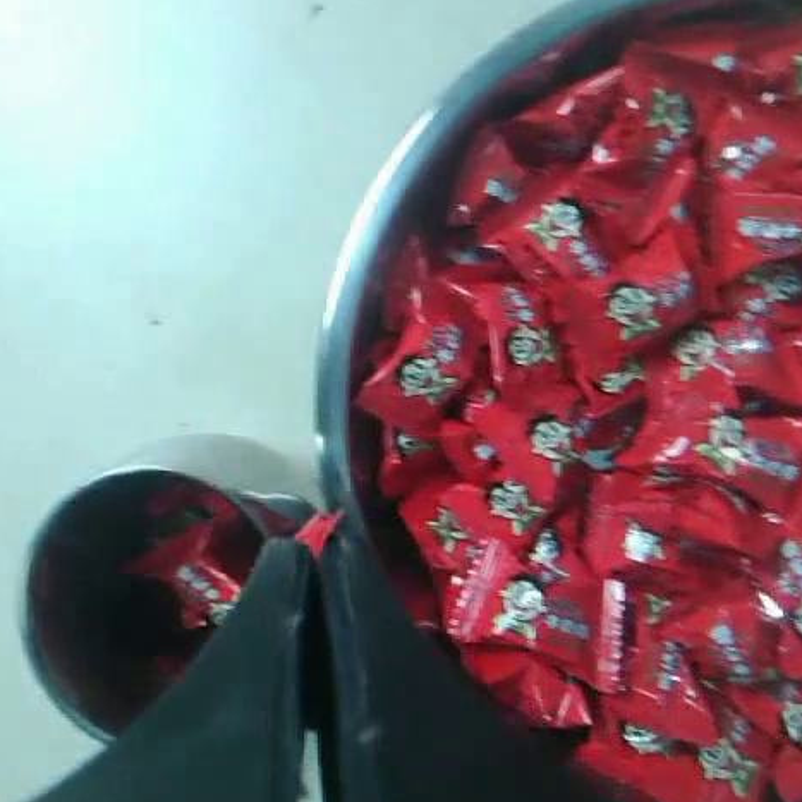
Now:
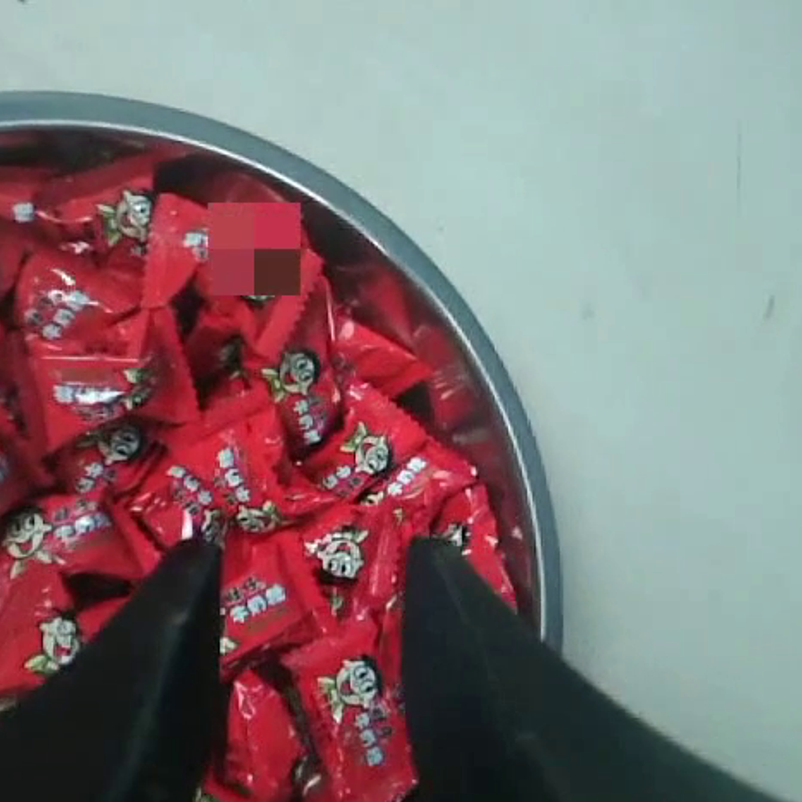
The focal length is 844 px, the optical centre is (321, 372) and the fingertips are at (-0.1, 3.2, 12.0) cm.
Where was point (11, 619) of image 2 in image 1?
[680, 412]
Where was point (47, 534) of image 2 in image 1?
[717, 349]
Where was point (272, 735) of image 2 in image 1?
out of view
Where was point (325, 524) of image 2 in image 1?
out of view
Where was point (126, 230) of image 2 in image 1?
out of view
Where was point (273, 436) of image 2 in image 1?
out of view
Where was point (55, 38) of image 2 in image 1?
out of view
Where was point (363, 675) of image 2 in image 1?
out of view
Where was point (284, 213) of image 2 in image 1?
out of view
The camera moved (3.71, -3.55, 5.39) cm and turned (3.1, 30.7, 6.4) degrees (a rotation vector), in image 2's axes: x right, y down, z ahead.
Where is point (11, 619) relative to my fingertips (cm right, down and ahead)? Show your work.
Same point in image 1: (680, 412)
Lens distortion: small
With the camera's turn undone = (680, 412) rotated by (-3.1, -30.7, -6.4) degrees = (213, 441)
Shift in x = 213 - 11 = 202 px
Pixels from centre = 213 - 321 = -108 px
Depth = (focal length · move right - pixels from centre · move ahead) / shift = (844 · 3.71 - (-108) · 5.39) / 202 = (3131.24 - (-582.12)) / 202 = 3713.36 / 202 = 18.4 cm
Right of the camera = (x - centre x) · depth / focal length = (11 - 321) · 18.4 / 844 = -6.8 cm
Down from the camera = (y - centre y) · depth / focal length = (619 - 372) · 18.4 / 844 = 5.4 cm
Offset = (right, down, depth) - fingertips = (-6.8, 5.4, 18.4) - (-0.1, 3.2, 12.0) = (-6.7, 2.2, 6.4) cm
Between the fingers? no
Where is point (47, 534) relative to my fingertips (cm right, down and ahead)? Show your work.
Same point in image 1: (717, 349)
Lens distortion: small
With the camera's turn undone = (717, 349) rotated by (-3.1, -30.7, -6.4) degrees = (237, 380)
Shift in x = 237 - 47 = 190 px
Pixels from centre = 237 - 321 = -84 px
Depth = (focal length · move right - pixels from centre · move ahead) / shift = (844 · 3.71 - (-84) · 5.39) / 190 = (3131.24 - (-452.76)) / 190 = 3584 / 190 = 18.9 cm
Right of the camera = (x - centre x) · depth / focal length = (47 - 321) · 18.9 / 844 = -6.1 cm
Down from the camera = (y - centre y) · depth / focal length = (534 - 372) · 18.9 / 844 = 3.6 cm
Offset = (right, down, depth) - fingertips = (-6.1, 3.6, 18.9) - (-0.1, 3.2, 12.0) = (-6.0, 0.4, 6.9) cm
Between the fingers? no
